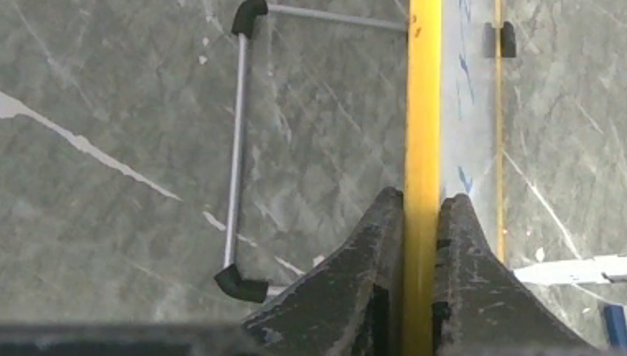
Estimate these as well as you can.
Prompt: If I'm looking through this camera, how far away is the surface at (326,109)? Use millimetres. Leave out the unit.
Response: 399

Prompt: closest to cam between the surface at (548,203) and the surface at (232,257)?
Response: surface at (232,257)

Prompt: Which is nearest the camera out of the surface at (198,282) and the surface at (361,55)?
Response: surface at (198,282)

Prompt: What depth does the camera see the surface at (471,220) at? Use millimetres. Leave out the unit.
Response: 122

Prompt: I want to know how far the surface at (478,248) is from the camera. Use millimetres. Leave out the unit.
Response: 107

